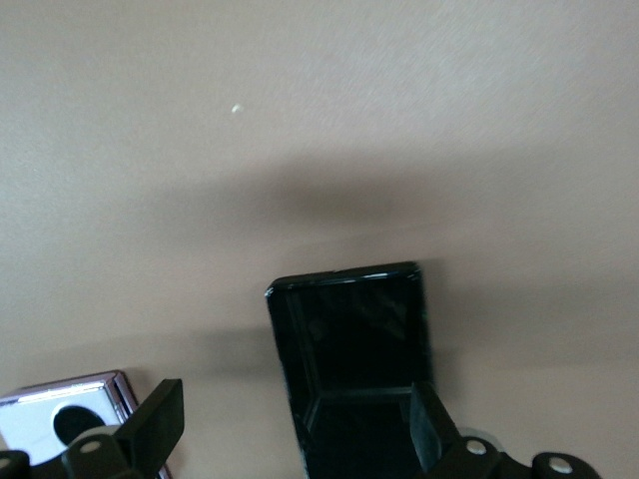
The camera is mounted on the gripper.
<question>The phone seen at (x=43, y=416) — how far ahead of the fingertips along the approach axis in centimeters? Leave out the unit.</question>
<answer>3.8</answer>
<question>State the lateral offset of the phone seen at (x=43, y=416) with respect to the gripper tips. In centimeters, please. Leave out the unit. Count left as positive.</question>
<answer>+13.9</answer>
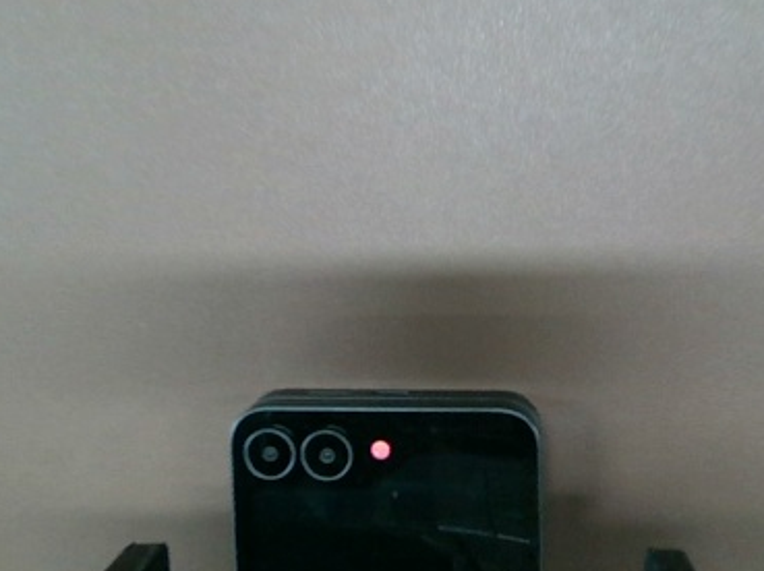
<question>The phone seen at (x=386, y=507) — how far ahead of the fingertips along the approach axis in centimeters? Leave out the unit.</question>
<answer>0.6</answer>
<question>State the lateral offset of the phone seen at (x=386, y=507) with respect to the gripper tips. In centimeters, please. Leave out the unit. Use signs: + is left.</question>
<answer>+0.5</answer>
